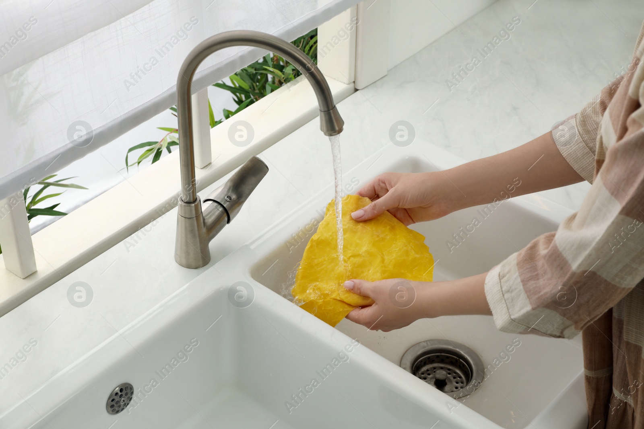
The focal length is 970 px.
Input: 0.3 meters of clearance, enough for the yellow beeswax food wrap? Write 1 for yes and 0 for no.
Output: 1
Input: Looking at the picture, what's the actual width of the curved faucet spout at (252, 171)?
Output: 0.20 meters.
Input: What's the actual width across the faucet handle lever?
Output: 0.03 meters.
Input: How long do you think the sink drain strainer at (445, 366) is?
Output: 0.12 meters.
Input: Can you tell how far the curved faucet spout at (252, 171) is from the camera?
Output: 1.30 meters.
